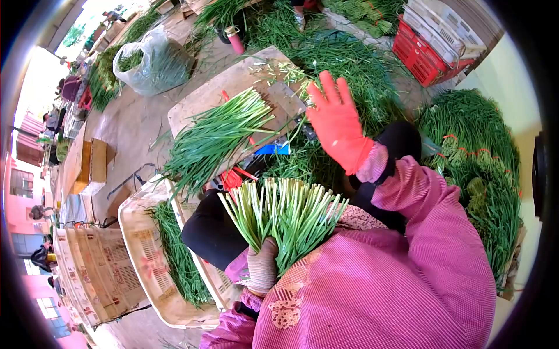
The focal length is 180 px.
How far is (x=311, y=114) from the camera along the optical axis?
31.9 cm

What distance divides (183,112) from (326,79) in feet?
2.166

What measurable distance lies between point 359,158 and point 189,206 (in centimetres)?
65.3

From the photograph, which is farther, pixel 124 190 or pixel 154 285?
pixel 124 190

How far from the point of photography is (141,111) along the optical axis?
1.206 metres

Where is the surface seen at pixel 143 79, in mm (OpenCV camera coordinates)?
(-922, -681, 859)

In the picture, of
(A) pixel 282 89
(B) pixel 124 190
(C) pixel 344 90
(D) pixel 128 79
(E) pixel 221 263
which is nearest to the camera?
(C) pixel 344 90

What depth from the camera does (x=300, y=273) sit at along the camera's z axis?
0.282 metres

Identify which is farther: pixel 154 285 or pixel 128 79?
pixel 128 79

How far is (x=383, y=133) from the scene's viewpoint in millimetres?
413

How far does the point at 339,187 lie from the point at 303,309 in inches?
22.02

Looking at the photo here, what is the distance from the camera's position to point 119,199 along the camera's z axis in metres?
1.126

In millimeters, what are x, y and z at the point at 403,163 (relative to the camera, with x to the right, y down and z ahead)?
(218, -22, 244)

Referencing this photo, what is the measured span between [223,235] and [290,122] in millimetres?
432

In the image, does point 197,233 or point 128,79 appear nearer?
point 197,233

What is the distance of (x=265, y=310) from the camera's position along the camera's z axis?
0.749ft

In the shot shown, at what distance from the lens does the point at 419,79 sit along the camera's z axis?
31.20 inches

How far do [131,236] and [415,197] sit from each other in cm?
111.1

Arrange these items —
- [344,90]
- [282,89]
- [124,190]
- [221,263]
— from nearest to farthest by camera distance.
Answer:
[344,90], [221,263], [282,89], [124,190]

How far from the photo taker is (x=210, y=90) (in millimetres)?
688

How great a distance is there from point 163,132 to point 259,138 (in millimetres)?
947

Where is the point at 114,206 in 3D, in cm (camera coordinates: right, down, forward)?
(-142.1, 26.4, 108.3)

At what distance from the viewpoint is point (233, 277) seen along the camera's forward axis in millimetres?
462
